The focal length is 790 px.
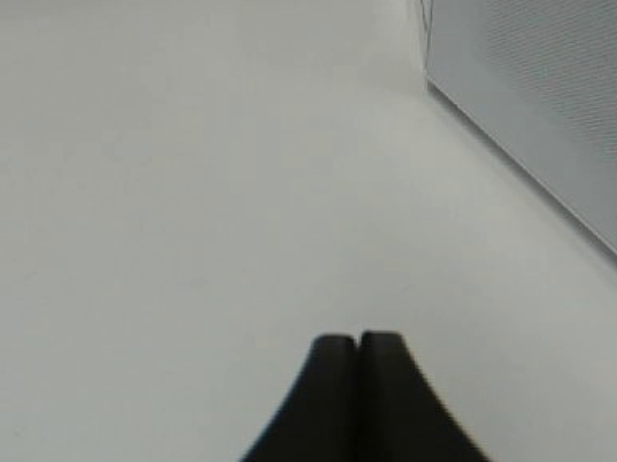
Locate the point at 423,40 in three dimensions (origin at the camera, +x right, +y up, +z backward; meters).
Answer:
(0.084, 0.139, -0.569)

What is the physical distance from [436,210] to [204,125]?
0.539 ft

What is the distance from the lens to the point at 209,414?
1.281 ft

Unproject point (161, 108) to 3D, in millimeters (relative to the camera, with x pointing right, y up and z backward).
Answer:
(-98, 83, -534)

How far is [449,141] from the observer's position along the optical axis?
0.502 metres

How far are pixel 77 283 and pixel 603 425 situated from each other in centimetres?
28.1

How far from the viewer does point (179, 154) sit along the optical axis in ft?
1.656

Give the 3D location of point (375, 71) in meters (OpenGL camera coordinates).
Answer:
(0.047, 0.112, -0.549)

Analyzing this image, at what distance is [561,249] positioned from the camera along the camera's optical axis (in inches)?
17.43

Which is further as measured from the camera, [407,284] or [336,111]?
[336,111]

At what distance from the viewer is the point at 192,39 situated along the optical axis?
58.0 cm

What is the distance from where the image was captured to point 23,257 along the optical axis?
1.501 feet

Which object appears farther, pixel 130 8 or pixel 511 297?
pixel 130 8

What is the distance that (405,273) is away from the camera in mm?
438

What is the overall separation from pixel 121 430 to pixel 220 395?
0.158 feet

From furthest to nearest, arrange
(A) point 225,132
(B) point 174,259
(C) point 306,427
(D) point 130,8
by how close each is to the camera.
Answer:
(D) point 130,8 → (A) point 225,132 → (B) point 174,259 → (C) point 306,427

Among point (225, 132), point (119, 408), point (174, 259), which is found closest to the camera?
point (119, 408)

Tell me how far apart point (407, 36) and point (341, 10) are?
5.9cm

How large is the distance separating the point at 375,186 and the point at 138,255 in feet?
0.471

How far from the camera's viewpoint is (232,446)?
14.93 inches

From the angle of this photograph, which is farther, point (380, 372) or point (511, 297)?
point (511, 297)

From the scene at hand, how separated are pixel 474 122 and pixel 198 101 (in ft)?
0.608

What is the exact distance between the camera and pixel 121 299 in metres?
0.436
